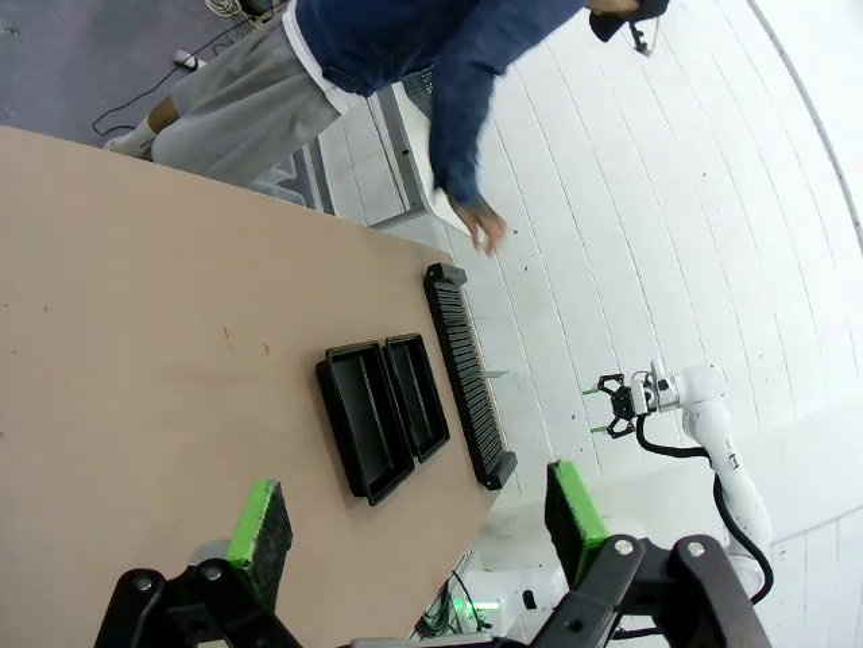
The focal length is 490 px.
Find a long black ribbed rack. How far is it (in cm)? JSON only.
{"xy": [495, 462], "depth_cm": 103.1}
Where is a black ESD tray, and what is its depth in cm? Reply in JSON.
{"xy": [352, 374], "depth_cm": 63.6}
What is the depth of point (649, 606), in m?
0.087
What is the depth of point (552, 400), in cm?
204.8
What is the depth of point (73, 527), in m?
0.239
